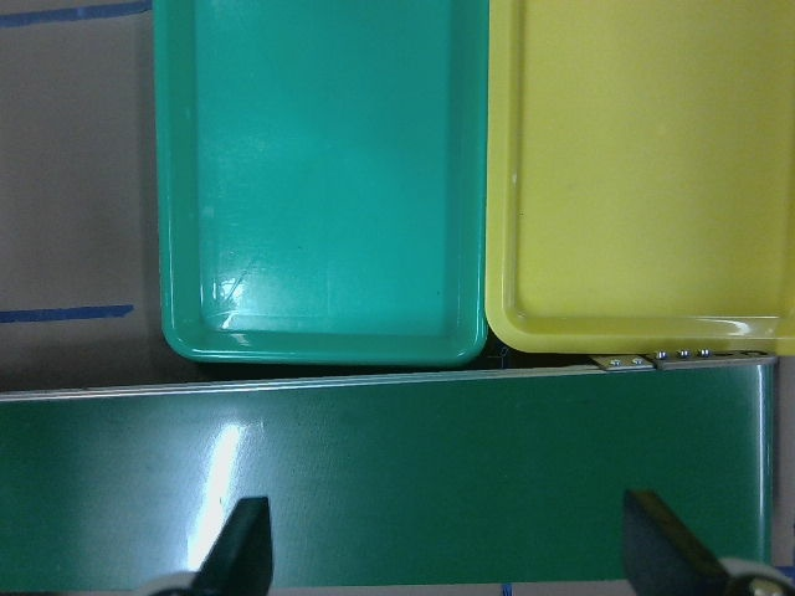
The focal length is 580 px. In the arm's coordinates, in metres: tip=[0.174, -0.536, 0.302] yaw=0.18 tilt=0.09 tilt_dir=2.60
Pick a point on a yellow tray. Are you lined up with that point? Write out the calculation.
Yellow tray: pixel (646, 163)
Where the gripper would land: (442, 354)
Error right in the picture ~ 0.158 m
Error up in the picture ~ 0.142 m
Picture right, in the arm's axes = (cos(yaw), sin(yaw)) = (cos(0.18), sin(0.18)) = (0.984, 0.179)
Picture up, in the arm's axes = (-sin(yaw), cos(yaw)) = (-0.179, 0.984)
Move = error right * picture right + error up * picture up = 0.158 * (0.984, 0.179) + 0.142 * (-0.179, 0.984) = (0.130, 0.168) m
Goal = tip + move = (0.174, -0.536) + (0.130, 0.168) = (0.304, -0.368) m
Length of the move = sqrt(0.130**2 + 0.168**2) = 0.212 m
Lined up (within 0.02 m)? 0.212 >= 0.02, so no
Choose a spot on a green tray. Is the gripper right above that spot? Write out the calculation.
Green tray: pixel (324, 186)
Where the gripper would land: (442, 354)
Error right in the picture ~ -0.090 m
Error up in the picture ~ 0.132 m
Picture right, in the arm's axes = (cos(yaw), sin(yaw)) = (cos(0.18), sin(0.18)) = (0.984, 0.179)
Picture up, in the arm's axes = (-sin(yaw), cos(yaw)) = (-0.179, 0.984)
Move = error right * picture right + error up * picture up = -0.090 * (0.984, 0.179) + 0.132 * (-0.179, 0.984) = (-0.112, 0.114) m
Goal = tip + move = (0.174, -0.536) + (-0.112, 0.114) = (0.062, -0.422) m
Length of the move = sqrt((-0.112)**2 + 0.114**2) = 0.160 m
Lined up (within 0.02 m)? 0.160 >= 0.02, so no
